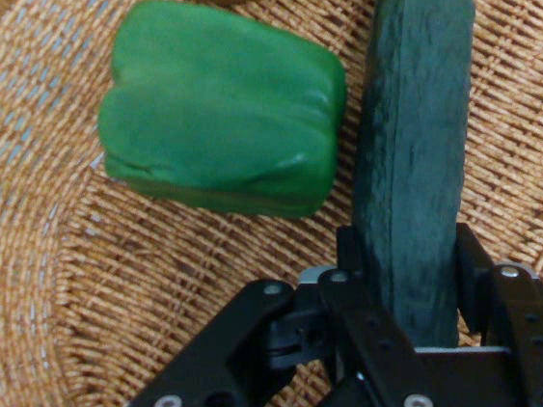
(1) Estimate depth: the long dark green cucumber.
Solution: About 0.176 m
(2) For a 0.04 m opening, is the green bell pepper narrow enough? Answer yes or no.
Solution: No
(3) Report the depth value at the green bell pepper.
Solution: About 0.189 m
